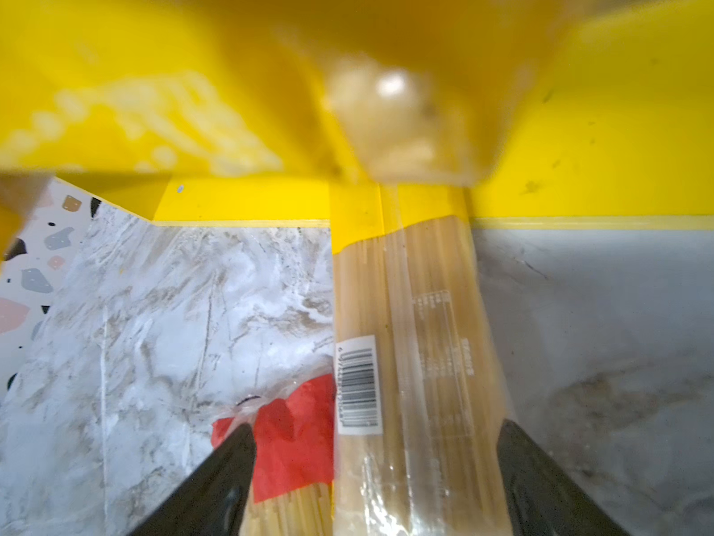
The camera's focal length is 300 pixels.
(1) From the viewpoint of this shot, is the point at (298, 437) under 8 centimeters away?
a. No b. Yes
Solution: a
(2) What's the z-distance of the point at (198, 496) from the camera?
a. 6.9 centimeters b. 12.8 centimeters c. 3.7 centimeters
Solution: a
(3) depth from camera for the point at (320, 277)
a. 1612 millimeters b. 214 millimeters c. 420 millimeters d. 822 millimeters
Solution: b
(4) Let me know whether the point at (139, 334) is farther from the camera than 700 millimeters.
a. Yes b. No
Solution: b
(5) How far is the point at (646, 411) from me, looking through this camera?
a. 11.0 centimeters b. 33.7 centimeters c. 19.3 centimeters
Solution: a
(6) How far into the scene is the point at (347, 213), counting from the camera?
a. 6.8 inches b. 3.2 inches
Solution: a
